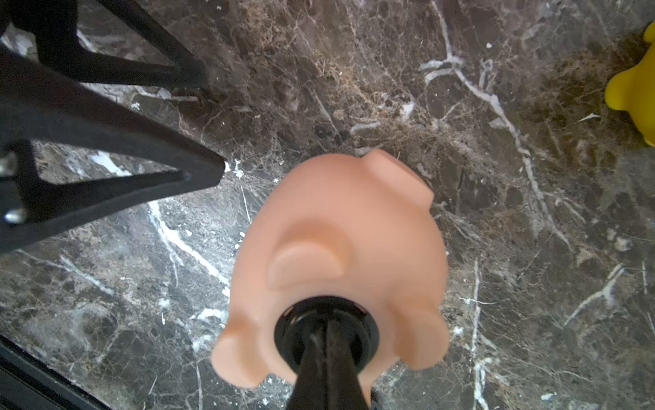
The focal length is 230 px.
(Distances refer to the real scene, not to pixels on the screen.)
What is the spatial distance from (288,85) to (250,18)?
50 millimetres

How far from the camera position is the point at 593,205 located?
0.644 ft

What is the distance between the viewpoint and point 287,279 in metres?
0.087

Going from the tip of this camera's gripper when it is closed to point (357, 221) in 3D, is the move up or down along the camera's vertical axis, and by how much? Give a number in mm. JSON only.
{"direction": "up", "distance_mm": 44}

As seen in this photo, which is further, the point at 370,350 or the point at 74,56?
the point at 74,56

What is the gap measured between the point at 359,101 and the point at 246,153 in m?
0.095

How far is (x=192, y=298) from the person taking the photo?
19.0 cm

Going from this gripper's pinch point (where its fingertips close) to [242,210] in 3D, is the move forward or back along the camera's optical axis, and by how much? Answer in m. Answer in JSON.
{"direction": "forward", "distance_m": 0.088}

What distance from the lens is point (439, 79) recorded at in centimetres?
17.8

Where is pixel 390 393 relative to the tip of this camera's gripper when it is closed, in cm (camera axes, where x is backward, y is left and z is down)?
(-11.4, -5.8, 11.1)

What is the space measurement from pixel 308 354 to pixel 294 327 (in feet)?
0.056

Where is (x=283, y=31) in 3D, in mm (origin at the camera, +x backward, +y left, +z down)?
(-168, 32, -118)

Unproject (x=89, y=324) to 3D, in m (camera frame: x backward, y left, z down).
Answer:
(-0.189, 0.196, 0.093)

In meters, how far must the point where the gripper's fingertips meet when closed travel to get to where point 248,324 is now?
0.033

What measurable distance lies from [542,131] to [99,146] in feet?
0.906

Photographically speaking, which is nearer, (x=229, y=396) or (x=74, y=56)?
(x=74, y=56)

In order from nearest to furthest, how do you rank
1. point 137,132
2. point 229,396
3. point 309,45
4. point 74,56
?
point 137,132, point 74,56, point 309,45, point 229,396

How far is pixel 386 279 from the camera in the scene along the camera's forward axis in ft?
0.291

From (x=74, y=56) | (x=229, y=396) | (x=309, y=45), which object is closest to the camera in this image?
(x=74, y=56)

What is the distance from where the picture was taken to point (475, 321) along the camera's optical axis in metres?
0.204

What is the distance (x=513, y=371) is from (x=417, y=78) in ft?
0.853

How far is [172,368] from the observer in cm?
19.7

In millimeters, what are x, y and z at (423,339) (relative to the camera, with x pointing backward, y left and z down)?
(-87, -37, 48)

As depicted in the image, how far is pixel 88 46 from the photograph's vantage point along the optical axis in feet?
0.536

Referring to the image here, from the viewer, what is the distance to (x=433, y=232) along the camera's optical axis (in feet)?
0.336

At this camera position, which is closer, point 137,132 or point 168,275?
point 137,132

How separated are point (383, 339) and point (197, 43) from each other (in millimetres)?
212
